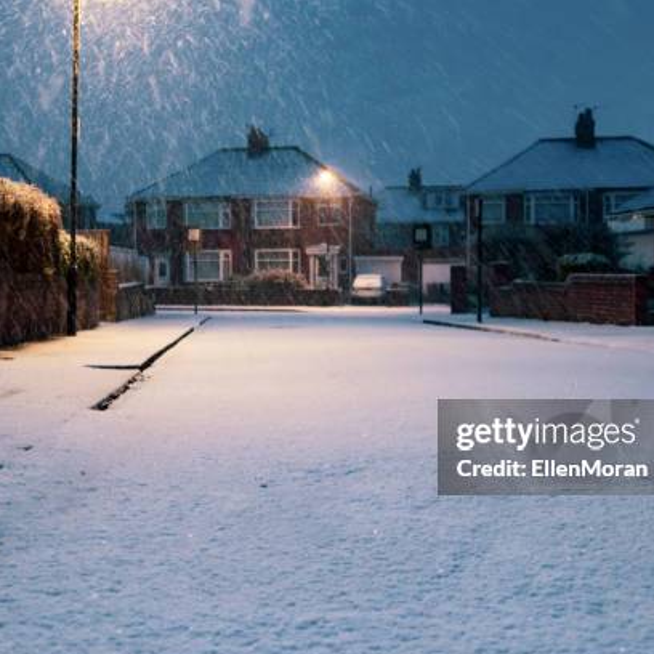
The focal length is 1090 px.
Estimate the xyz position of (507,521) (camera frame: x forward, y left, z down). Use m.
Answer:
(5.75, -0.94, 1.02)

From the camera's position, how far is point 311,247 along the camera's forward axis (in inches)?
2688

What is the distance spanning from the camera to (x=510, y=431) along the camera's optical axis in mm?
8871

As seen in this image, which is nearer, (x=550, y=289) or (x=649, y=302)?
(x=649, y=302)

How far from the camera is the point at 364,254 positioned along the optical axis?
7139cm

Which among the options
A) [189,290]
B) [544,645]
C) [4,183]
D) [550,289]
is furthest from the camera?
[189,290]

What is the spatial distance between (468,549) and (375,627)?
50.0 inches

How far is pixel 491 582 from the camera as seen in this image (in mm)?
4540

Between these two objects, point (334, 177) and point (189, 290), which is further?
point (334, 177)

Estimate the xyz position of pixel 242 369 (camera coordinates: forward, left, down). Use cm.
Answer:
(1530, 117, 59)

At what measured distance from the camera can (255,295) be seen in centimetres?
5432

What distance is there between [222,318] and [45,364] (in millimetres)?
21946

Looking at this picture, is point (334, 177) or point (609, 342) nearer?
point (609, 342)

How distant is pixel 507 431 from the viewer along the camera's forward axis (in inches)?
348

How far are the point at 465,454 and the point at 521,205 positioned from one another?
5648cm

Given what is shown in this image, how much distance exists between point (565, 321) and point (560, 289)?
0.92m

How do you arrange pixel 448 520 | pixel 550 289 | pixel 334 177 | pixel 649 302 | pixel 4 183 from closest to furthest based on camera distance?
pixel 448 520
pixel 4 183
pixel 649 302
pixel 550 289
pixel 334 177

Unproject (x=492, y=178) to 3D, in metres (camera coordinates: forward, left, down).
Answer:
(63.52, -9.70, -8.66)

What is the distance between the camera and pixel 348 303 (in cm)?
5817

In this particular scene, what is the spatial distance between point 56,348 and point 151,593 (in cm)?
1492

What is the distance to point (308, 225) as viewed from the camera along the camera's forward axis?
6846 cm

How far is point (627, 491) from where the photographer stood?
21.5 ft

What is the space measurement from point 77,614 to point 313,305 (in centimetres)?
5063
